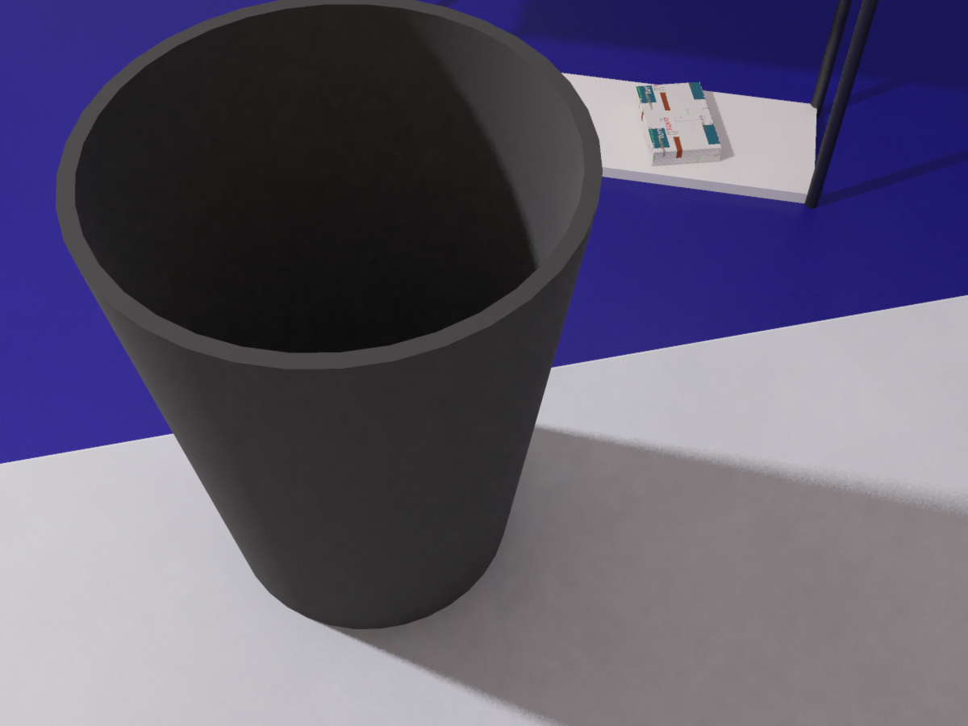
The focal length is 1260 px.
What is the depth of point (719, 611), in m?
0.28
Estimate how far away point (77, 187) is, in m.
0.20
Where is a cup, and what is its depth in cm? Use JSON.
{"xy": [340, 246], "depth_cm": 27.3}
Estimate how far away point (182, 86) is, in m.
0.23
